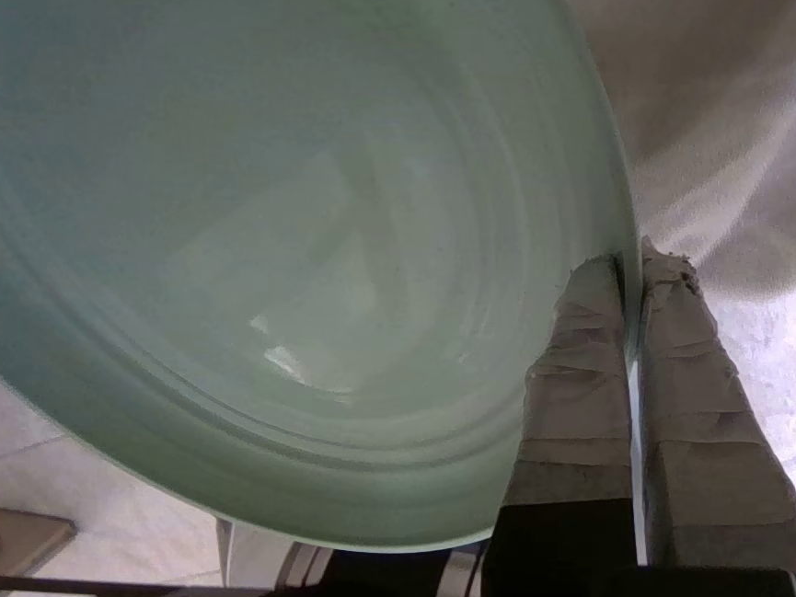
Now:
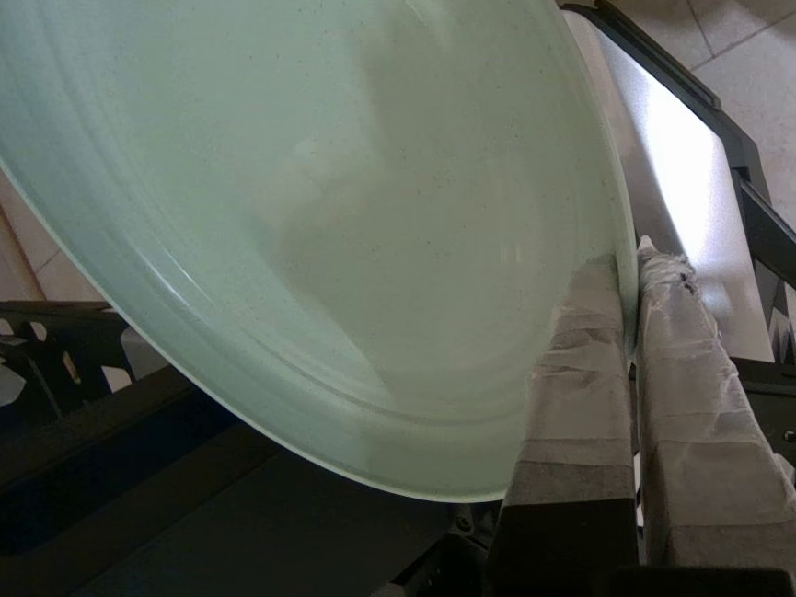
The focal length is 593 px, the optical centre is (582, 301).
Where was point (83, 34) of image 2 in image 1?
out of view
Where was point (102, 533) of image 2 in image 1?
out of view
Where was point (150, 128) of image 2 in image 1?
out of view
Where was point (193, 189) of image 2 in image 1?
out of view
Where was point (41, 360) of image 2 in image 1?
out of view
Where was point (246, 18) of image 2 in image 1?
out of view
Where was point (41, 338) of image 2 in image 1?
out of view
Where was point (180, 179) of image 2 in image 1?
out of view
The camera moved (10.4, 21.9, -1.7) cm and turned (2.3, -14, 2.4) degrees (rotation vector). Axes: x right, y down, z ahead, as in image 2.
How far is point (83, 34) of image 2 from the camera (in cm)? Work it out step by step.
In image 1: out of view, so can't triangulate
Estimated depth ≈ 16.4 cm
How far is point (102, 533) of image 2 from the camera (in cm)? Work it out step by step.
In image 1: out of view, so can't triangulate
Estimated depth ≈ 24.2 cm
